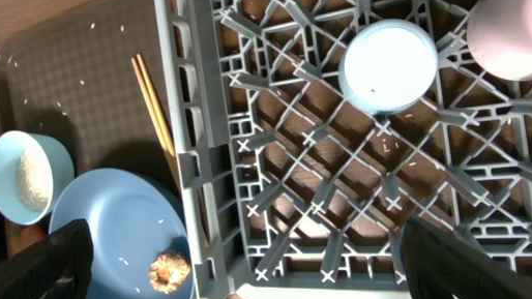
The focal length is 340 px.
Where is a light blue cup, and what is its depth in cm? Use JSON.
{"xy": [9, 146], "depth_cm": 44.0}
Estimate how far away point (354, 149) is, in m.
0.325
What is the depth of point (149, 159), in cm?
40.6
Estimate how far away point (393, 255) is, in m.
0.302
